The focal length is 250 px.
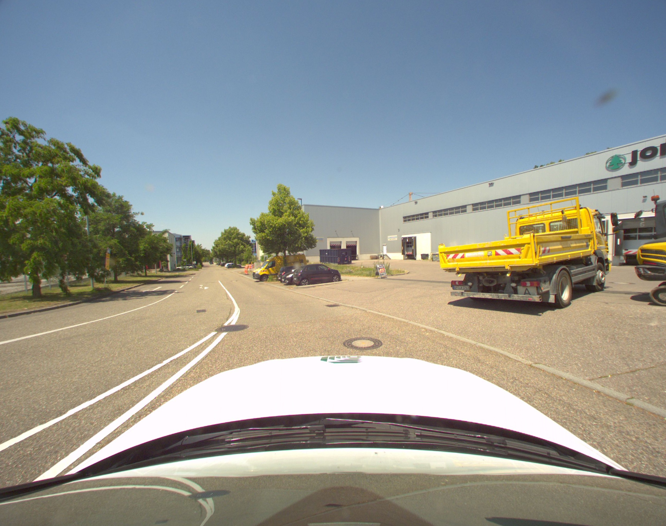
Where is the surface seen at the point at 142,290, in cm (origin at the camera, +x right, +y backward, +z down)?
(-1446, -1843, 215)

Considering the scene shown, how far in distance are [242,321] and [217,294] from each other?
29.9ft

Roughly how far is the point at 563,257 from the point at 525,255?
5.55 ft

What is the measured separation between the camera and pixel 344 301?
1025 centimetres

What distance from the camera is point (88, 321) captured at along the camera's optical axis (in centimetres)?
761

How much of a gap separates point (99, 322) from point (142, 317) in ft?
3.28

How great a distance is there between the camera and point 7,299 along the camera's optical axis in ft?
41.5

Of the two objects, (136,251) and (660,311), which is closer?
(660,311)

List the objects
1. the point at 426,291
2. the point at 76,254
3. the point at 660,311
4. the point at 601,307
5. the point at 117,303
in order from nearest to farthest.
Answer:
the point at 660,311, the point at 601,307, the point at 426,291, the point at 117,303, the point at 76,254

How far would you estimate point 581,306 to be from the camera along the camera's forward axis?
6349mm

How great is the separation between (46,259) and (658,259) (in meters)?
22.3

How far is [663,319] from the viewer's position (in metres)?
4.85

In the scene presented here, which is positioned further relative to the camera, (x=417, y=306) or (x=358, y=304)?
(x=358, y=304)

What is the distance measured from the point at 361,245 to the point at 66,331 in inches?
1969

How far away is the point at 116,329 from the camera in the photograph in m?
6.34

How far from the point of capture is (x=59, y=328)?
6581mm

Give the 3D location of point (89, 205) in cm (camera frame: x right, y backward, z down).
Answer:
(-1533, -1540, -341)

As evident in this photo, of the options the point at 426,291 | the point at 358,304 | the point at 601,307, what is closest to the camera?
the point at 601,307

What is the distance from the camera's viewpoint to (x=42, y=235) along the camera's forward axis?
11.5m

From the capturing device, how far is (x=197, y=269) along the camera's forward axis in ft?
208

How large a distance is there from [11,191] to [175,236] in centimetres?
7634

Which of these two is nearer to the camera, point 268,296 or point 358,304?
point 358,304

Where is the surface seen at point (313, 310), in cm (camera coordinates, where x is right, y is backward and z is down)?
(-83, -860, 168)
